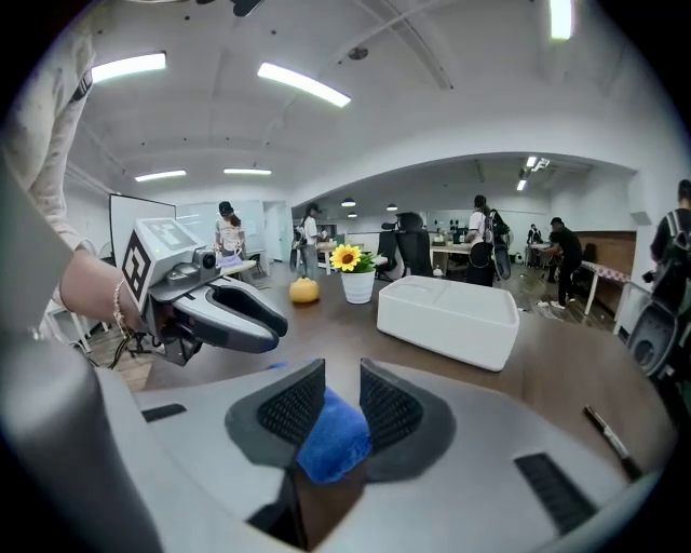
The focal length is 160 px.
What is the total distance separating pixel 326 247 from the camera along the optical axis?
3.049 meters

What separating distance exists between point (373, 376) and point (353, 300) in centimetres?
41.8

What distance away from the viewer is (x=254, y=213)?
4453 millimetres

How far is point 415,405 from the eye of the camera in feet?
0.184

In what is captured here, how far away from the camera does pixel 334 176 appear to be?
347.9 centimetres

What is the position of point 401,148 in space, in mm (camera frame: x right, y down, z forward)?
(956, -2239, 2221)

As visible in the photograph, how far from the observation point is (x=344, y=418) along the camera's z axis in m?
0.155

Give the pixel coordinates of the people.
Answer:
(482, 233)

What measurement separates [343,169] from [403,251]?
283.4 centimetres

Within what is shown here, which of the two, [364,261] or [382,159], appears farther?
[382,159]

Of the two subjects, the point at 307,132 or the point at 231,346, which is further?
the point at 307,132

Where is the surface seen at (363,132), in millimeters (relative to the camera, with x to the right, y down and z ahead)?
(375, -2954, 2559)

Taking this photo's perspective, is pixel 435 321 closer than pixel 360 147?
Yes

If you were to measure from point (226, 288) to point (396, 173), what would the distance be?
10.857 ft

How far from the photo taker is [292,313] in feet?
1.484

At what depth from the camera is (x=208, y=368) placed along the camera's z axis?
0.226 meters

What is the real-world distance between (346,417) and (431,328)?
0.196m

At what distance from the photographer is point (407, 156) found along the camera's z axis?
2201 millimetres
